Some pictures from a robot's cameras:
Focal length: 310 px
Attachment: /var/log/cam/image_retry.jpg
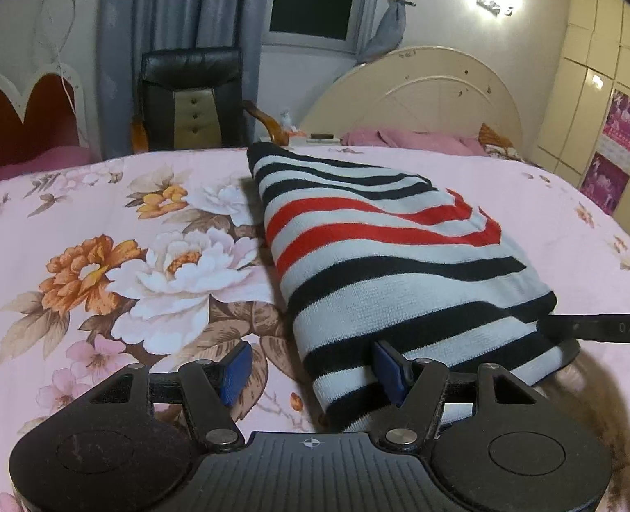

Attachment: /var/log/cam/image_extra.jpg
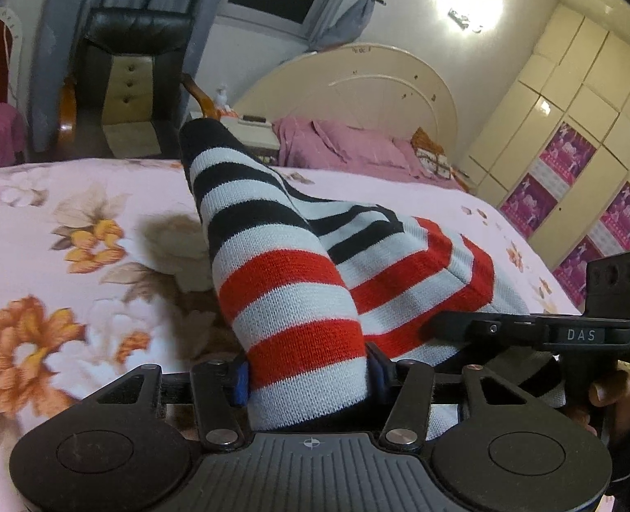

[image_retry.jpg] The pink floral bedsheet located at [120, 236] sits 23.3 centimeters from the camera.
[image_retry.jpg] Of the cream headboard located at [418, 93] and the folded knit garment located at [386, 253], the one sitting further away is the cream headboard.
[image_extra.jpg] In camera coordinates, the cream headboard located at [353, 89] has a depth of 161.3 centimeters.
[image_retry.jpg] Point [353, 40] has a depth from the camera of 142.4 centimeters.
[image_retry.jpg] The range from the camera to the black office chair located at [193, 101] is 108.4 centimeters.
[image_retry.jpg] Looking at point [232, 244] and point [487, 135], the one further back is point [487, 135].
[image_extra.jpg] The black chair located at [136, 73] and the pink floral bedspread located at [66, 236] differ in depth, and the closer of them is the pink floral bedspread.
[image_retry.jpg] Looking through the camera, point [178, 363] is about 15.7 centimeters away.
